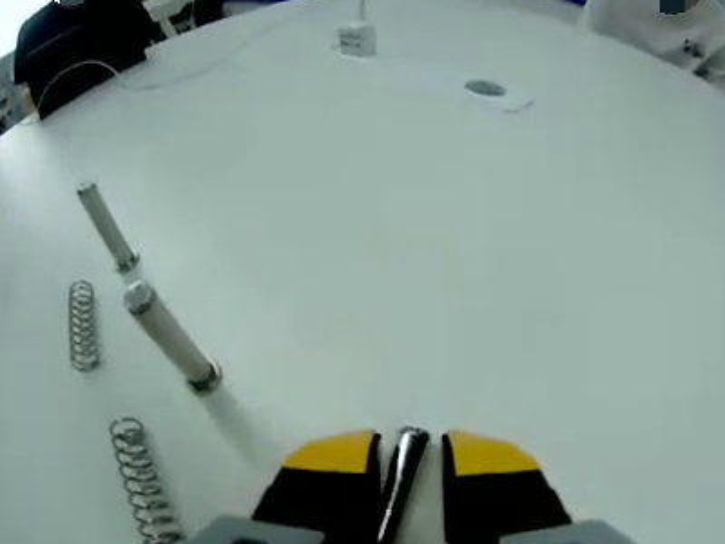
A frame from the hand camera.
So how far away from us is the spot at (390, 537) in this picture? A rough figure will do. Answer in a sentence.
=> Measured from the camera, the spot at (390, 537) is 4 inches away.
So how far away from us is the spot at (336, 291) in this picture? A rough figure will do. Answer in a sentence.
=> Measured from the camera, the spot at (336, 291) is 7 inches away.
So how far away from us is the spot at (377, 9) in this picture? A rough figure will do. Answer in a sentence.
=> Measured from the camera, the spot at (377, 9) is 24 inches away.
So how far away from us is the spot at (410, 216) in this picture? A rough figure will do. Answer in a sentence.
=> Measured from the camera, the spot at (410, 216) is 8 inches away.
